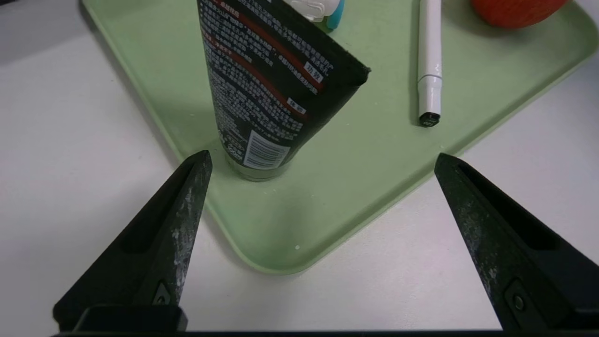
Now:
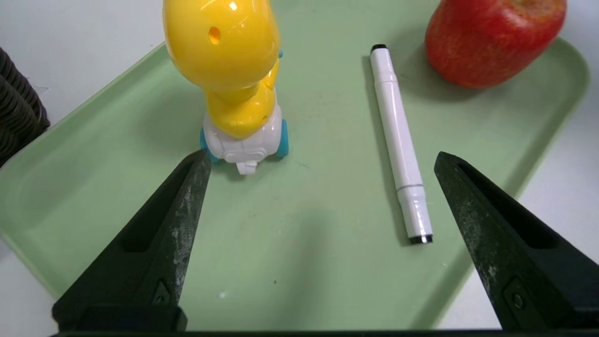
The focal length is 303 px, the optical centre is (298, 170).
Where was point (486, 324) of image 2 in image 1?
hidden
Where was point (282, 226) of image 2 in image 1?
hidden
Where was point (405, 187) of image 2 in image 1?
[427, 75]
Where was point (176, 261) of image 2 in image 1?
on the gripper
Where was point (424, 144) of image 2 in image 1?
[449, 57]
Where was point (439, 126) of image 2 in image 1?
[465, 46]
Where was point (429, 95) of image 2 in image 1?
[463, 22]
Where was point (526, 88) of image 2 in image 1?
[549, 37]
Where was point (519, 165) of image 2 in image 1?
[526, 93]
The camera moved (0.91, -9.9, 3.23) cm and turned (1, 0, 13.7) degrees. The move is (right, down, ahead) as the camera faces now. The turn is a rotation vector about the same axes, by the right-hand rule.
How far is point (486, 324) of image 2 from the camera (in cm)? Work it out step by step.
In image 1: hidden, so can't triangulate
Depth by eye ≈ 18.4 cm
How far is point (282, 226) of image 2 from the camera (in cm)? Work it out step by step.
In image 1: hidden, so can't triangulate
Depth by eye ≈ 19.8 cm
